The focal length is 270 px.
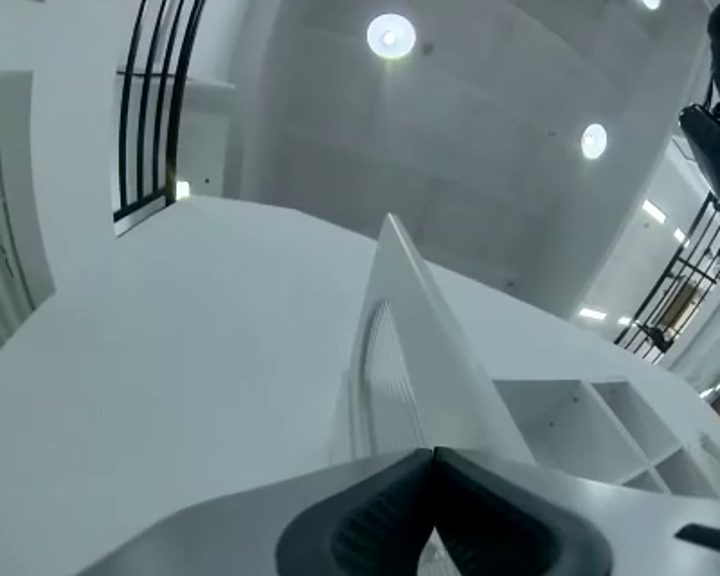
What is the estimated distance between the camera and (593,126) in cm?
303.5

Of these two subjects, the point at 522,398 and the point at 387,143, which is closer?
the point at 522,398

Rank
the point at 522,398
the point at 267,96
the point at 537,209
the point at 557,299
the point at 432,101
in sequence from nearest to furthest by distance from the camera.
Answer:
1. the point at 522,398
2. the point at 267,96
3. the point at 432,101
4. the point at 537,209
5. the point at 557,299

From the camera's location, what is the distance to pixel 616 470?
40.5cm

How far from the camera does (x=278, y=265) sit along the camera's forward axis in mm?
1357

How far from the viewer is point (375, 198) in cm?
428.4

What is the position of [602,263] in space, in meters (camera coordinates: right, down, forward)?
(4.659, -0.610, 4.005)

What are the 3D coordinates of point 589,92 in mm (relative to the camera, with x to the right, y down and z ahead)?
(3266, -3218, 2799)

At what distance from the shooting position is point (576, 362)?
1162mm

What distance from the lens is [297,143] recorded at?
3797 mm

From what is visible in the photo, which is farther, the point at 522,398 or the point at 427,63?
the point at 427,63

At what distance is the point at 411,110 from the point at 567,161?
9.036ft

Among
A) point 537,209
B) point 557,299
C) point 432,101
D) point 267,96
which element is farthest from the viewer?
point 557,299

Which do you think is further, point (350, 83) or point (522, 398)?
point (350, 83)

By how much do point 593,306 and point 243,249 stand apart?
21.183 feet

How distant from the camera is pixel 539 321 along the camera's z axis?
154.2 cm

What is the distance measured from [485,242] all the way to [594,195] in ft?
7.434

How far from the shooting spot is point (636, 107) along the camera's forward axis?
2.619 m

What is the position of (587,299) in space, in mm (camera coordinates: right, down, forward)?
(4765, 153, 4474)

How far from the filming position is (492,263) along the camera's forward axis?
4.771 m

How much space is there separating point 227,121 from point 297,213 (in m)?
1.785

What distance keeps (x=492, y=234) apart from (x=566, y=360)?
12.589 ft

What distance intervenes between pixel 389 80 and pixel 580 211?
12.868 feet
